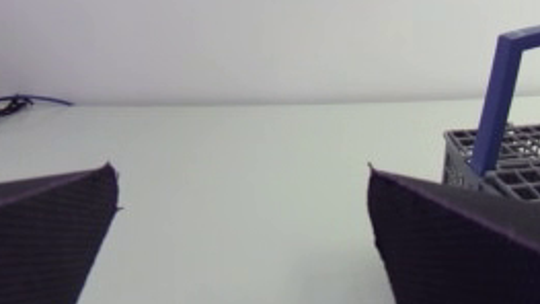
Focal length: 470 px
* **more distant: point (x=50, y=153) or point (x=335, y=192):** point (x=50, y=153)
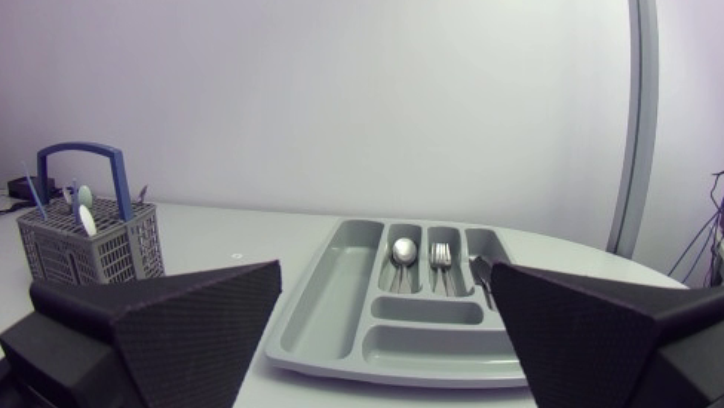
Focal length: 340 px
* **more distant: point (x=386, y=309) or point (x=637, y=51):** point (x=637, y=51)
